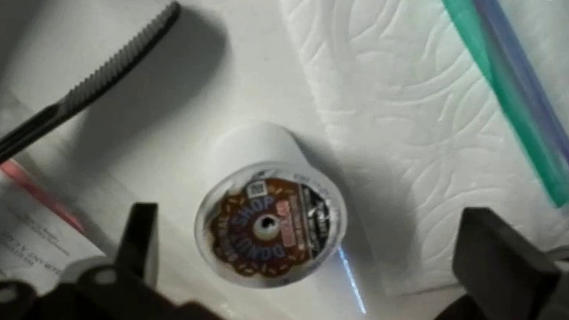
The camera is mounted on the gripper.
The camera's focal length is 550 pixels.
> Looking at the picture, what's the actual width of the brown donut label? I need it in cm.
4.1
> From the camera, how far is the brown donut label? I need it in cm.
18.5
> Find the real distance, not the image one, between the paper towel near (418, 128) and the brown donut label near (267, 229). I need it in cm.
7.6
